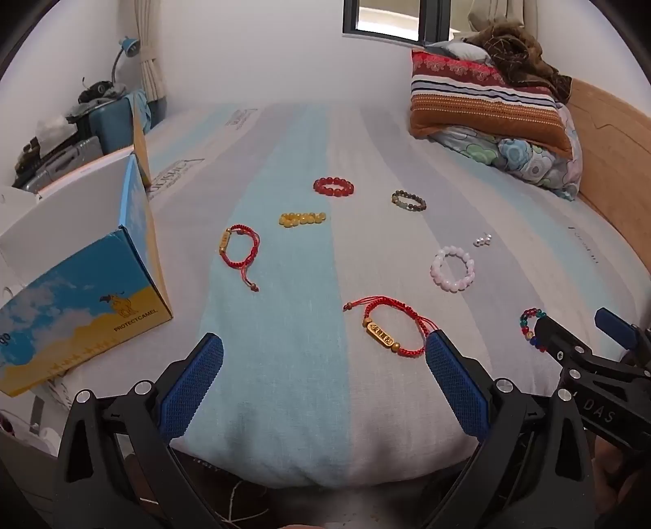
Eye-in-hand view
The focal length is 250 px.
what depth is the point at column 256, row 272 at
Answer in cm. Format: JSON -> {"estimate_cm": 27.2}
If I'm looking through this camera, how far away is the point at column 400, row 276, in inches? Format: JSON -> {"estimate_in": 11.1}
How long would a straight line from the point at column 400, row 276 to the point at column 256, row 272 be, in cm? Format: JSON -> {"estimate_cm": 16.3}
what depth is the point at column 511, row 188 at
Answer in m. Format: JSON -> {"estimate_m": 0.576}
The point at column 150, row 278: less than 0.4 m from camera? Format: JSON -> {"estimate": true}
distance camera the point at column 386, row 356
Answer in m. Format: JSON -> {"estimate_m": 0.210}
